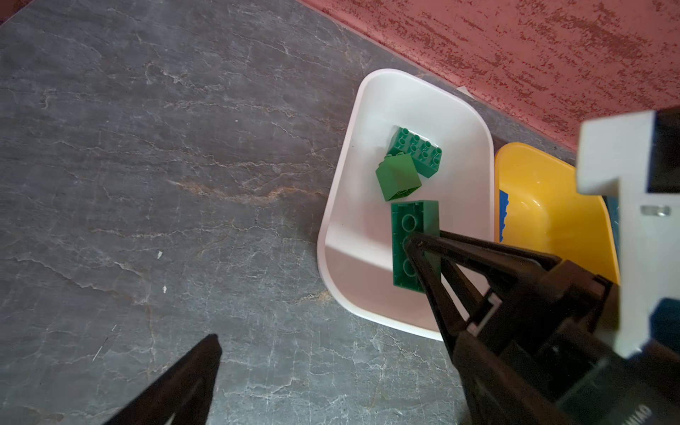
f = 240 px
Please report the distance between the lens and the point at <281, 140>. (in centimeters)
Estimated at 27.9 centimeters.
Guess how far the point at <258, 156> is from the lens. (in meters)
Maybe 0.266 meters.
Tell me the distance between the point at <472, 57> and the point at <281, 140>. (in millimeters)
Approximately 325 millimeters.
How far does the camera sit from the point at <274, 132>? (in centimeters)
Estimated at 28.0 centimeters.
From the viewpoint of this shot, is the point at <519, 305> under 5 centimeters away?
Nope.
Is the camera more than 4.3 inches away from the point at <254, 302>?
Yep.
